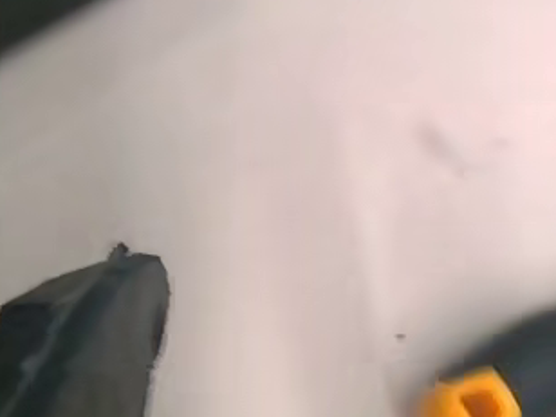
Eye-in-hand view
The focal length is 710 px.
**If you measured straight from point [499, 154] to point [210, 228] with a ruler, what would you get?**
About 7.8 cm, straight-line.

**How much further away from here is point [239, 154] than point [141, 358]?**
Point [239, 154] is 9.2 cm farther back.

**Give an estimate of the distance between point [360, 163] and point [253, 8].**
About 5.5 cm, straight-line.

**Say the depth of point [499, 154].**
Approximately 18.3 cm.

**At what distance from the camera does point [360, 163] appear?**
Looks like 18.0 cm.

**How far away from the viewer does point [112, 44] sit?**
Estimated at 19.1 cm.

